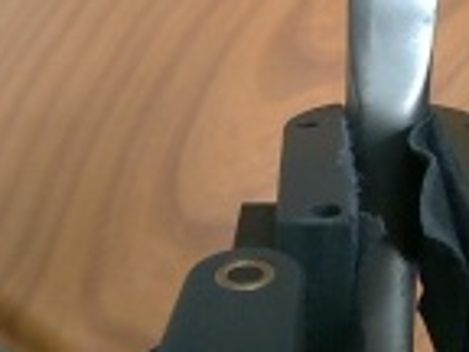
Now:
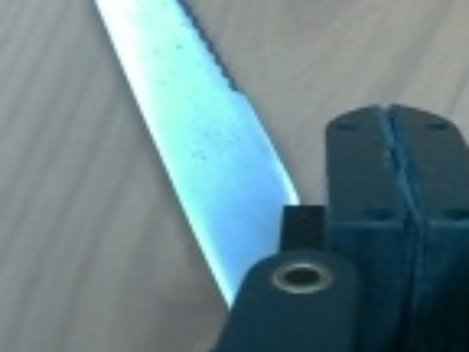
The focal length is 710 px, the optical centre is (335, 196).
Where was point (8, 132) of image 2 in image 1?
out of view
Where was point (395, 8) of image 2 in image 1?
out of view
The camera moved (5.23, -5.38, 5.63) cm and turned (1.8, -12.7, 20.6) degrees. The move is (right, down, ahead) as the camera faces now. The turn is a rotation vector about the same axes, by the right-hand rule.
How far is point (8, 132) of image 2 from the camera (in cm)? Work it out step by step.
Same point in image 1: out of view, so can't triangulate
Depth ≈ 14.0 cm
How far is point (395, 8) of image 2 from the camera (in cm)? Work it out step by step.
Same point in image 1: out of view, so can't triangulate
Depth ≈ 15.5 cm
